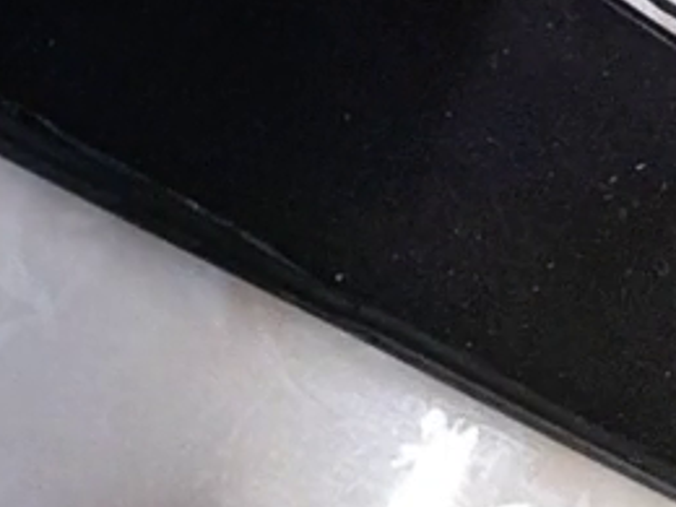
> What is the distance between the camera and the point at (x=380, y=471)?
approximately 129 millimetres
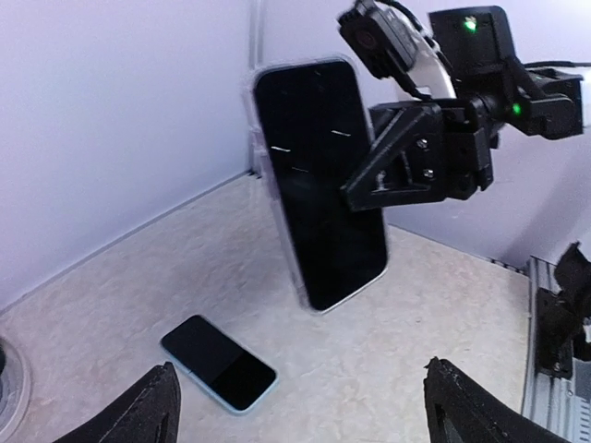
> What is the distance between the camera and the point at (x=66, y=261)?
approximately 500 millimetres
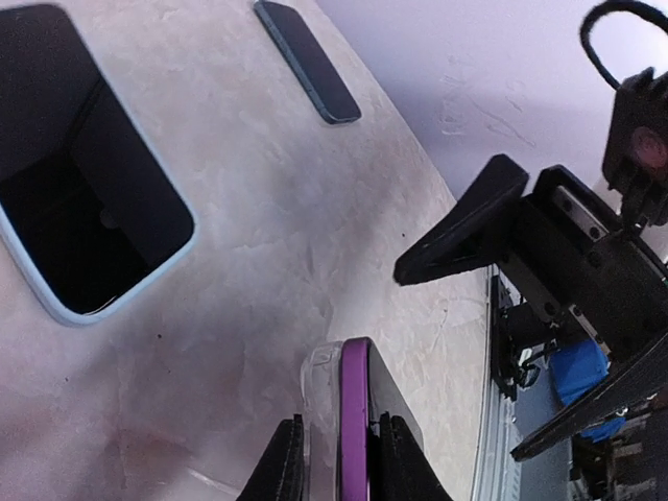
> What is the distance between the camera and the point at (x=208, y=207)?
approximately 173 millimetres
